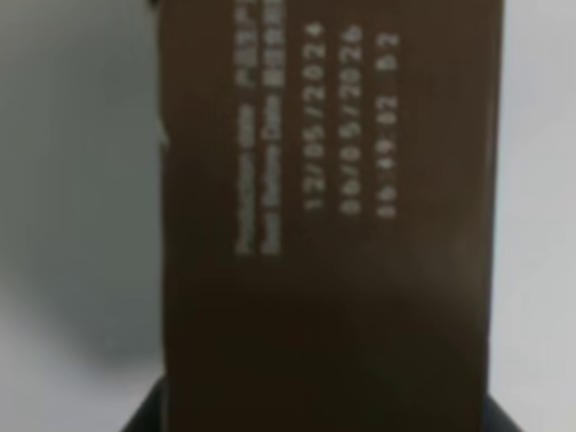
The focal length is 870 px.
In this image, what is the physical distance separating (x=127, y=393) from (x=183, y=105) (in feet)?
0.430

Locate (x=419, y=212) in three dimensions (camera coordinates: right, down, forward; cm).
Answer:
(1.2, 0.0, 8.2)

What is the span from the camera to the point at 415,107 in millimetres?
80

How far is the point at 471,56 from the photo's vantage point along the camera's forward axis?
8.0cm

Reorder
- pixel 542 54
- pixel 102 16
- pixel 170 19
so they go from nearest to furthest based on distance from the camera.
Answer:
pixel 170 19
pixel 102 16
pixel 542 54

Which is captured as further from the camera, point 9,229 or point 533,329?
point 533,329

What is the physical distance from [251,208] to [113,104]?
0.372 ft

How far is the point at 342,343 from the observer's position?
3.26 inches

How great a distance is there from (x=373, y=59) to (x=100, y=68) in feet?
0.380

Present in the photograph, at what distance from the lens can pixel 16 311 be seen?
18.8 cm

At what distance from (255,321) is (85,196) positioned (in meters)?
0.114

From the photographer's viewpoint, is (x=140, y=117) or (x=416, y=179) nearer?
(x=416, y=179)

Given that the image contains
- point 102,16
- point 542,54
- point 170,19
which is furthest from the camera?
point 542,54

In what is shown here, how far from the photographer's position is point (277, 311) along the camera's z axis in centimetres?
8.2

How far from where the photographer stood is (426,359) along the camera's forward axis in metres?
0.084

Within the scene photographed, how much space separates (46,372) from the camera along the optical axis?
0.192 m

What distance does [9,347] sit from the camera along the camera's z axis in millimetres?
189

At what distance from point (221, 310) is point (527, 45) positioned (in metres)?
0.150

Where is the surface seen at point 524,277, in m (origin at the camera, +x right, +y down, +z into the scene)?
(0.059, 0.015, 0.219)

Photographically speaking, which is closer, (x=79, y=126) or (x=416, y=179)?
(x=416, y=179)

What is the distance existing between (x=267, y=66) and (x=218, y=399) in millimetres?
31

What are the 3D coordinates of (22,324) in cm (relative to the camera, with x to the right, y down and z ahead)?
(-5.7, 2.3, 18.8)

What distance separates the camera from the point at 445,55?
8.0 centimetres
